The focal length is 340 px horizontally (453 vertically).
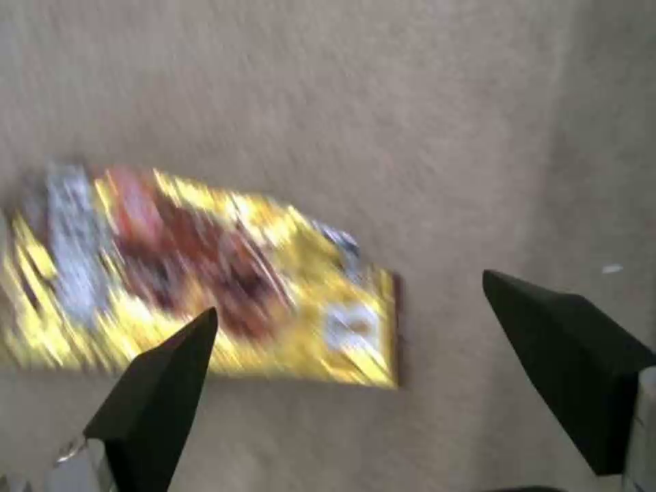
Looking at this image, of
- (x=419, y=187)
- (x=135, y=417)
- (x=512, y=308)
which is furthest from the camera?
(x=419, y=187)

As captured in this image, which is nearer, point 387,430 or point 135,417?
point 135,417

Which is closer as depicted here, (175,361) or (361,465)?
(175,361)

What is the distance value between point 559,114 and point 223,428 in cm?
29.7

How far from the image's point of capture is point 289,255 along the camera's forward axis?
0.174m

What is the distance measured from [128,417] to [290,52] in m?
0.180

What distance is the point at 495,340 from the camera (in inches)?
8.52

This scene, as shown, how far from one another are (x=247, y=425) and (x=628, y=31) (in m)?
0.409

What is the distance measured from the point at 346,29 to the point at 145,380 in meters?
0.200

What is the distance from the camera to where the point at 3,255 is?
14.6cm

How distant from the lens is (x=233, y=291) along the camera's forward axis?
165 mm

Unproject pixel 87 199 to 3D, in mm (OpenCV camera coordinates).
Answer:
(-113, -14, 156)

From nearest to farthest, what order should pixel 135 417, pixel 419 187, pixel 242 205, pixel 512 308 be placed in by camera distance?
pixel 135 417
pixel 512 308
pixel 242 205
pixel 419 187

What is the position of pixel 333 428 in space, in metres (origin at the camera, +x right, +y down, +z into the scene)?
(0.003, 0.076, 0.180)

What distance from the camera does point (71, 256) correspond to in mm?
151

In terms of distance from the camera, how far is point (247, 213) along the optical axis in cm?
17.2

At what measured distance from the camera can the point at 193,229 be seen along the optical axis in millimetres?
165

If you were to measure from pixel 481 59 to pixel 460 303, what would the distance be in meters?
0.142

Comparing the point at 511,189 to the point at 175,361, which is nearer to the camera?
the point at 175,361

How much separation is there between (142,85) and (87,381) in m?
0.116

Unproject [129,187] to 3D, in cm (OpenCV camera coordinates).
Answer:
(-9.6, -1.9, 16.0)

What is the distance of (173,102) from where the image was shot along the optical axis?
0.603 ft

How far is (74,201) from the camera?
0.154 meters
